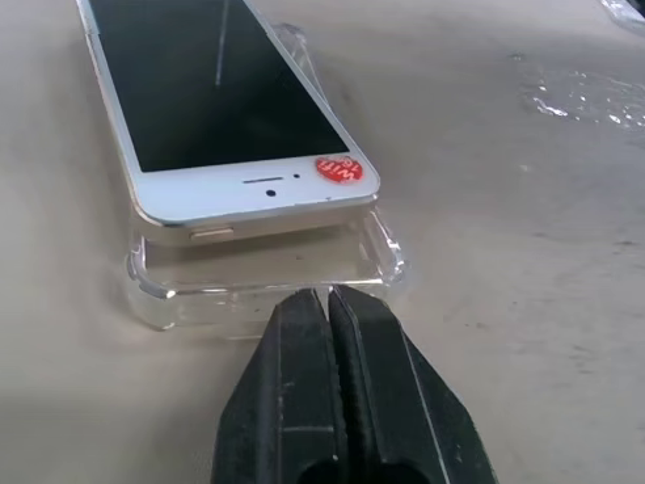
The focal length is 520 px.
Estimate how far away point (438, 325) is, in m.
0.111
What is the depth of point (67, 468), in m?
0.082
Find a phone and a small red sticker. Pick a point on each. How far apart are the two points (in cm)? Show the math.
Phone: pixel (236, 152), depth ≈ 12.0 cm
Small red sticker: pixel (341, 168), depth ≈ 12.1 cm
Difference in the image plane ≈ 2.5 cm
Depth difference = 12.1 − 12.0 = 0.1 cm
Total distance = √(difference in the image plane² + depth difference²) = √(2.5² + 0.1²) = 2.5 cm
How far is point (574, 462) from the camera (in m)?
0.094
